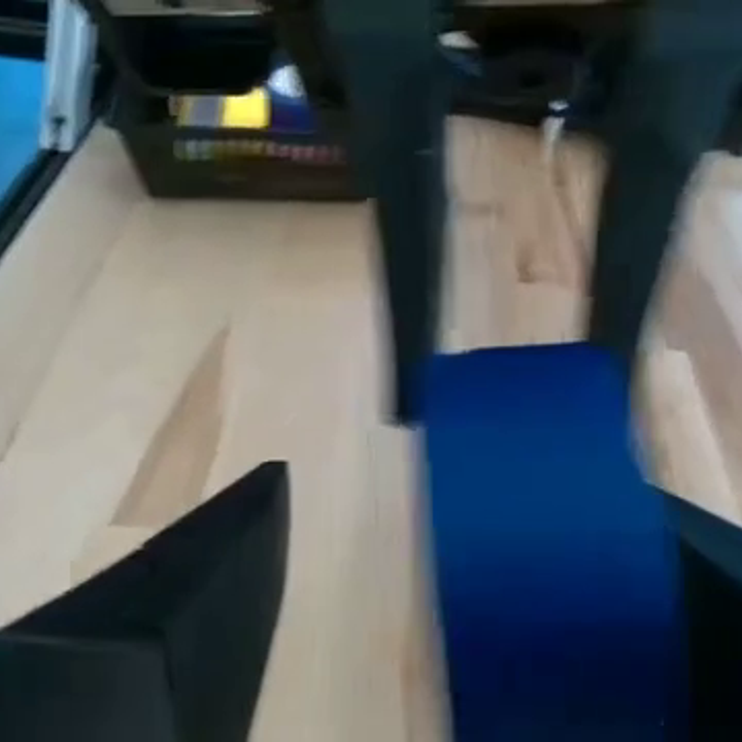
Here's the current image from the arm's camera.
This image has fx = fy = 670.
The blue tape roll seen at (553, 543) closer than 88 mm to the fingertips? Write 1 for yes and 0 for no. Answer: 1
